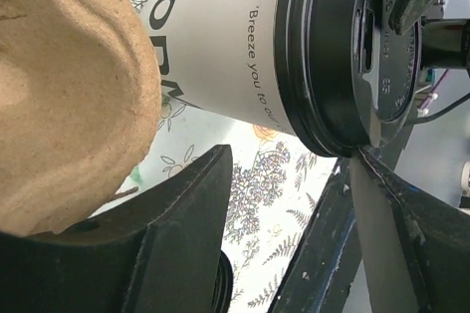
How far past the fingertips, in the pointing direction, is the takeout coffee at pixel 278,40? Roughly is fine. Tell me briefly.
Close to 1 cm.
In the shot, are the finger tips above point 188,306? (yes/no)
Yes.
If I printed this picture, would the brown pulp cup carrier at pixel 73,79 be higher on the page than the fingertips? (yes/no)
Yes.
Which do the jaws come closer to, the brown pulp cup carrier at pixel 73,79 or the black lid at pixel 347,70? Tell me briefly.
I'd say the black lid.
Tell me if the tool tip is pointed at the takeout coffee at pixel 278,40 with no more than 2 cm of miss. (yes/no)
no
